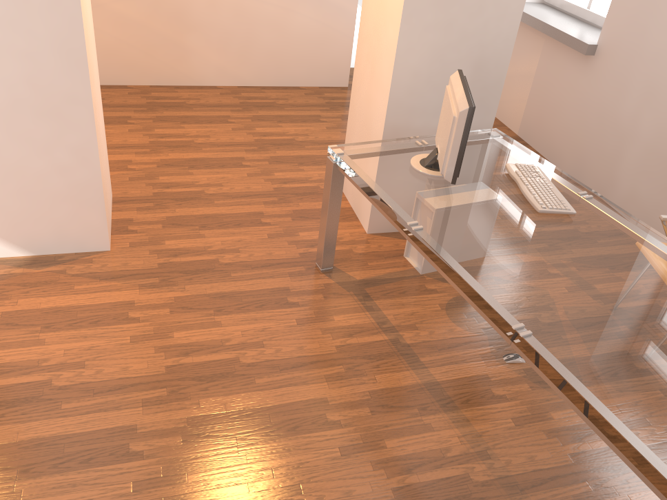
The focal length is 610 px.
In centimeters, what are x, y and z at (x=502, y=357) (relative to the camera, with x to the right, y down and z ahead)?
(84, 54, 304)

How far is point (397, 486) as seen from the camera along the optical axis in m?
2.37

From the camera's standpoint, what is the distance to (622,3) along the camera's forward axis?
421 cm

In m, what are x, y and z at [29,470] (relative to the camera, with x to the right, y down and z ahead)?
(-1.12, 0.81, 2.27)

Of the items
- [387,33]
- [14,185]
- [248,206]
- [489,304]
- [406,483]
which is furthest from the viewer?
[248,206]

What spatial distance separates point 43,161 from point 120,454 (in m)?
1.55

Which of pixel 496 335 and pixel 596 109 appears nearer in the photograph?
pixel 496 335

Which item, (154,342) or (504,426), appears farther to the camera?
(154,342)

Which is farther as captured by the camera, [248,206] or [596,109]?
[596,109]

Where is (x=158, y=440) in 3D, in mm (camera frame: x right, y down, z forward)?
(-695, 755, 2431)

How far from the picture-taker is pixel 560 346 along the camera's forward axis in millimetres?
2001

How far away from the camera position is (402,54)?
3.24 m

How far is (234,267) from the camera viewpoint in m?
3.43

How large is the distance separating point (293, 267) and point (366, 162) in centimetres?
82

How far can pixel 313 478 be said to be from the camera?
236 cm

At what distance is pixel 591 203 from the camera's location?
9.45ft

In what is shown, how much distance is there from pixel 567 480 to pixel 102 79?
4.90m

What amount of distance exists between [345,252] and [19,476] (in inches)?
80.4

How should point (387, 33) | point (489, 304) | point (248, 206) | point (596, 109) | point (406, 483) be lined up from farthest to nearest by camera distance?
point (596, 109)
point (248, 206)
point (387, 33)
point (406, 483)
point (489, 304)

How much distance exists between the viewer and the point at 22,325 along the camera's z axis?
2881 millimetres

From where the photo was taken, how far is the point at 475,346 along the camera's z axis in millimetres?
3083

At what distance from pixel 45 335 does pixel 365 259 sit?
1.75m

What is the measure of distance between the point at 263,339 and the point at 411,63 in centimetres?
166
